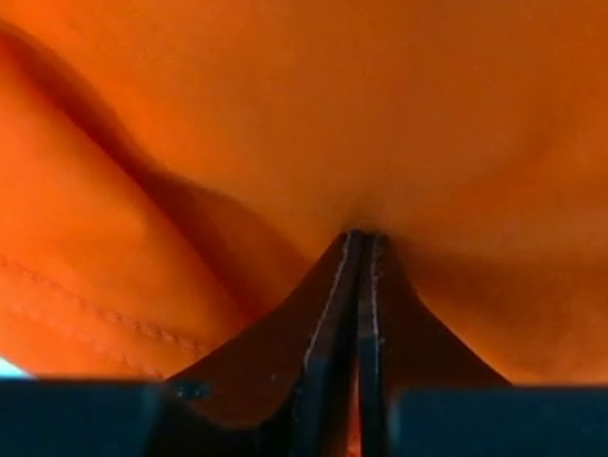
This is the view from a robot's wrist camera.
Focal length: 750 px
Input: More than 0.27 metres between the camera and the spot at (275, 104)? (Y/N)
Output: N
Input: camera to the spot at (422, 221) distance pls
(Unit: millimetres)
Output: around 134 millimetres
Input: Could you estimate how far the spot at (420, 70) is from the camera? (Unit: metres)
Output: around 0.117 metres
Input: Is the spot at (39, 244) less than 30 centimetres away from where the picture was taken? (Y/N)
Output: Y
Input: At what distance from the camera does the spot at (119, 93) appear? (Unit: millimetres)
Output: around 131 millimetres
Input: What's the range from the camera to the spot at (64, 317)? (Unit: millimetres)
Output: around 153 millimetres
